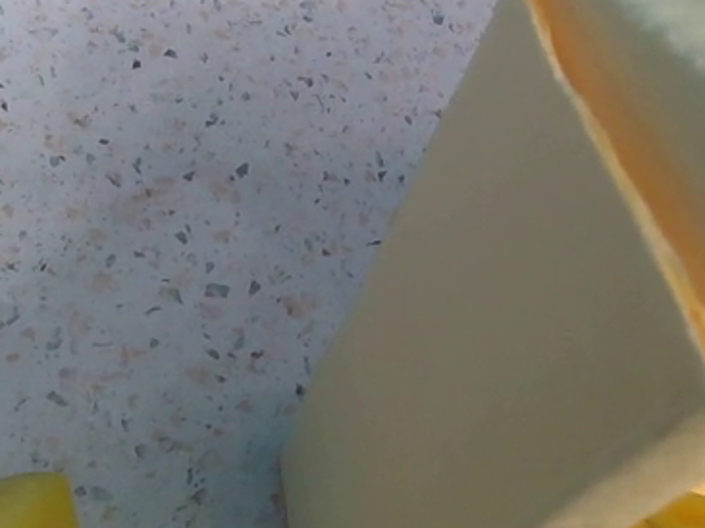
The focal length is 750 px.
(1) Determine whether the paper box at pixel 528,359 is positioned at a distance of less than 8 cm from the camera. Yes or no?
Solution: Yes
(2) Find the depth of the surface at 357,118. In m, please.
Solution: 0.177 m
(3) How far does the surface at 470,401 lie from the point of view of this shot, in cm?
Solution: 7.3 cm
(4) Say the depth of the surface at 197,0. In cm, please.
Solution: 17.1 cm
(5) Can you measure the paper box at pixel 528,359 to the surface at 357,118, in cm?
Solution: 12.1 cm
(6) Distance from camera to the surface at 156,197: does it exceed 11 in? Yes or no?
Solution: No
